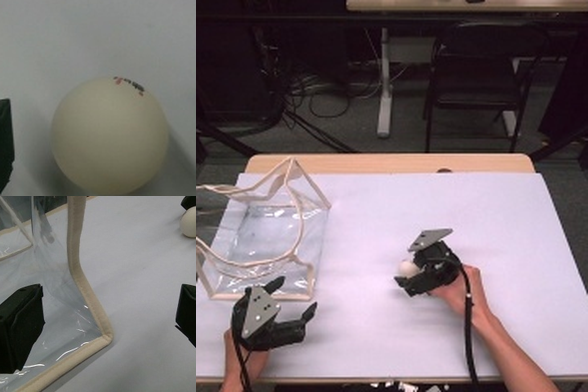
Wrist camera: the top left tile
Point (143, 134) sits 8.5 centimeters from the camera.
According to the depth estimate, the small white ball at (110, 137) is 8.2 centimeters from the camera.
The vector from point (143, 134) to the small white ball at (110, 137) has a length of 1.0 centimeters.
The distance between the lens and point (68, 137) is 8.9 centimeters.
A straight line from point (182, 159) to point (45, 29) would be 8.7 centimeters long.
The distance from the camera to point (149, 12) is 14.8 centimeters.
